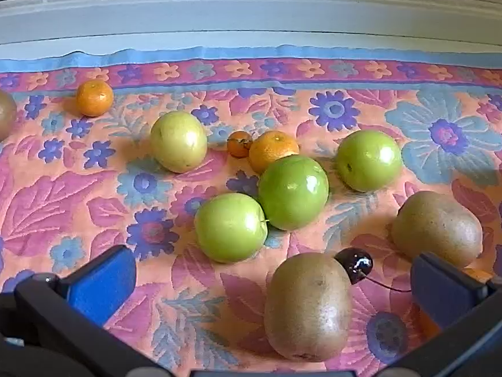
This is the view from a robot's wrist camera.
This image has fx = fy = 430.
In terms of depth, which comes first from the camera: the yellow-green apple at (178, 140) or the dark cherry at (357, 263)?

the dark cherry

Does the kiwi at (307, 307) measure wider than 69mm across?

no

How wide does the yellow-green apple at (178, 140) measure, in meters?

0.046m

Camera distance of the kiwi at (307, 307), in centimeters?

22.5cm

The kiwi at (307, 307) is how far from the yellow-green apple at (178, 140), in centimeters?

16.1cm

